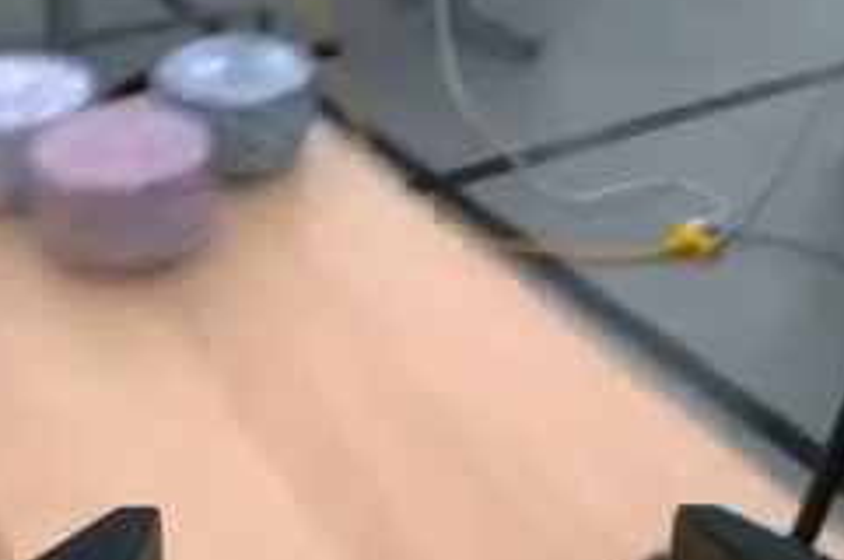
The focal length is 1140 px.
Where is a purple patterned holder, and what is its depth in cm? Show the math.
Position in the image: (120, 159)
Endpoints: (29, 185), (211, 185)
Size in pixels = 211 - 29 = 182 px
Physical size ~ 6.0 cm
Depth = focal length * physical size / size in pixels = 1140 * 6.0 / 182 = 37.6 cm
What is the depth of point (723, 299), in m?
2.177
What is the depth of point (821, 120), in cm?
283.2
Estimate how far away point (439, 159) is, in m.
2.646
